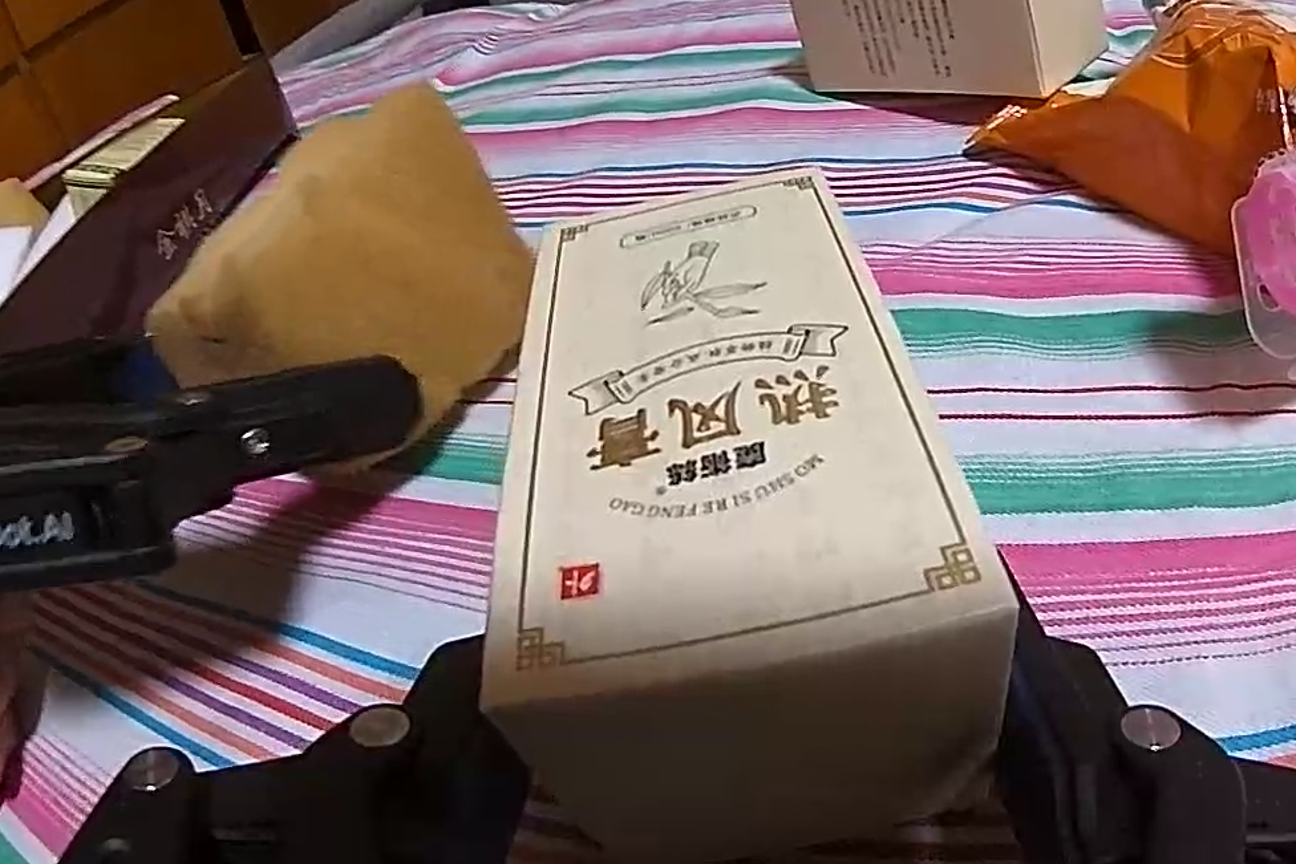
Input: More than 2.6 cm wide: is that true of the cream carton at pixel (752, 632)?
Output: yes
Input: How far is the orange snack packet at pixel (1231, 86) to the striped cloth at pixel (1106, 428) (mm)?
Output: The 3D distance between the orange snack packet at pixel (1231, 86) and the striped cloth at pixel (1106, 428) comes to 84 mm.
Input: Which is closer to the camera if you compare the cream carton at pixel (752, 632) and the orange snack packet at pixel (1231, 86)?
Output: Looking at the cream carton at pixel (752, 632) and the orange snack packet at pixel (1231, 86), the camera sits closer to the cream carton.
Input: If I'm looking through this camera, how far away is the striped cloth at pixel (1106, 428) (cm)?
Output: Looking through the camera, the striped cloth at pixel (1106, 428) is about 14 cm away.
